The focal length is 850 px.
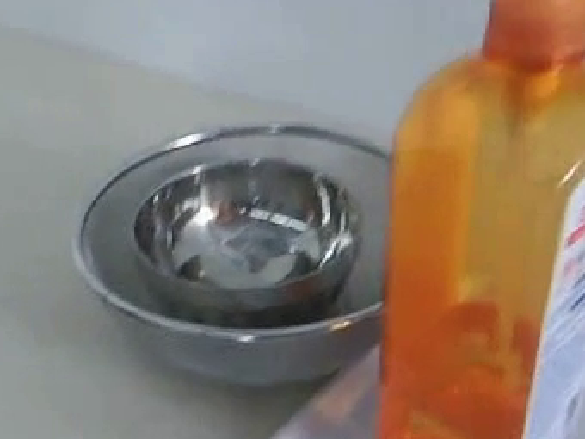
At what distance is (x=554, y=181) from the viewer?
29.2cm

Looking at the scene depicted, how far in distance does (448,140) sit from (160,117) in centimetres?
52.4

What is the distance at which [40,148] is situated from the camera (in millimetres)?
745

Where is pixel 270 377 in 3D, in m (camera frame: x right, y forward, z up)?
(-0.012, 0.460, -0.087)

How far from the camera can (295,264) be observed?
529 mm

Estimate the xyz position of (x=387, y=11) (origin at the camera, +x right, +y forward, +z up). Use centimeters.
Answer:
(7.6, 68.8, 16.7)

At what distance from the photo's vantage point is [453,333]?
0.346 m

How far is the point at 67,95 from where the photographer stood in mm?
839

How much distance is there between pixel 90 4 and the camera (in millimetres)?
869

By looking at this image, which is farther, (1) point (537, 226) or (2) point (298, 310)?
(2) point (298, 310)

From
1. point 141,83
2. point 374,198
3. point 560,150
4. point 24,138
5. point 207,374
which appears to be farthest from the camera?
point 141,83

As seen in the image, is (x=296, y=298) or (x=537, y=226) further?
(x=296, y=298)

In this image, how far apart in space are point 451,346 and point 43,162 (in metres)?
0.476

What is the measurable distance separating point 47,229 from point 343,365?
0.274 m

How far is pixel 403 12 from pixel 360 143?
0.162 meters

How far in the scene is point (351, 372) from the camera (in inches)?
19.54

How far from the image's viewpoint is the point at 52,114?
80.2cm

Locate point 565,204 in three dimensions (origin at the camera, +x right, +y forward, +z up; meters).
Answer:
(0.094, 0.296, 0.005)

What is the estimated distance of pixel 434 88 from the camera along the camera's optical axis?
1.048ft

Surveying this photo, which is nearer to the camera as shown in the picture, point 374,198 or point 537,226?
point 537,226

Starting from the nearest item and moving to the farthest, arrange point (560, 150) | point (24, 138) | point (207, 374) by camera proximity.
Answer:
point (560, 150), point (207, 374), point (24, 138)

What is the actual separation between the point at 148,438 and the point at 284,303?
105mm

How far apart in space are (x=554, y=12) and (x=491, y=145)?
47mm
